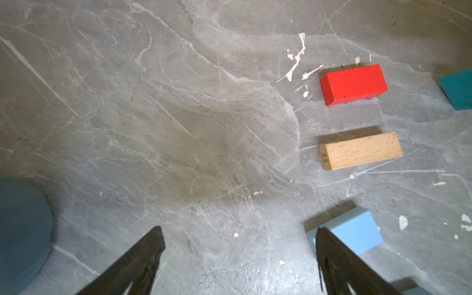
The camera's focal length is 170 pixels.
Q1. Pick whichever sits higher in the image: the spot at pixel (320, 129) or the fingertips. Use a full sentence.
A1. The spot at pixel (320, 129) is higher in the image.

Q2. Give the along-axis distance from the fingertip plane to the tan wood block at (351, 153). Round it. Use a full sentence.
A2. The tan wood block at (351, 153) lies ahead of the gripper tips, along the gripper axis, by 8 centimeters.

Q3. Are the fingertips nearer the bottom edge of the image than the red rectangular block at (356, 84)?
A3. Yes.

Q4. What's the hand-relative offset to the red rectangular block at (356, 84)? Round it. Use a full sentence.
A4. Getting the fingertips onto the red rectangular block at (356, 84) requires moving 12 centimeters to the right, 6 centimeters up and 12 centimeters forward.

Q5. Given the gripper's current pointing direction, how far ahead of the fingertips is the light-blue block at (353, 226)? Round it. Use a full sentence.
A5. Moving straight along its axis, the tool tip reaches the level of the light-blue block at (353, 226) after 4 centimeters.

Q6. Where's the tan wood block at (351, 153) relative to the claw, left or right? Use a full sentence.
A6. Relative to the gripper, the tan wood block at (351, 153) is on the right.

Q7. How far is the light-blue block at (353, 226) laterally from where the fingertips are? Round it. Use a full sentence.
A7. Lining my fingers up with the light-blue block at (353, 226) takes a sideways move of 10 centimeters to the right.

